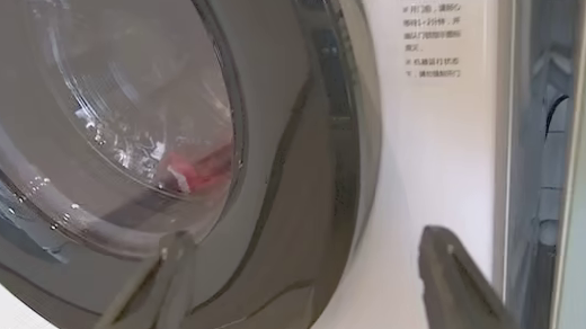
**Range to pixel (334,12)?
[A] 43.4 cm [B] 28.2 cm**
B

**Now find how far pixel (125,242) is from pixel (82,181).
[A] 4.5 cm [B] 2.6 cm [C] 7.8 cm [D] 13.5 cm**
C

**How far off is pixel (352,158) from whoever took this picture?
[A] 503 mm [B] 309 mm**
B

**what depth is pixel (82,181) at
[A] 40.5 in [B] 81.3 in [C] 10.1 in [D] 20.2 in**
D

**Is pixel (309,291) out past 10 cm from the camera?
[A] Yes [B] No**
A

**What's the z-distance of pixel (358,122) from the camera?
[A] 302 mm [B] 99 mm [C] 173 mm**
A

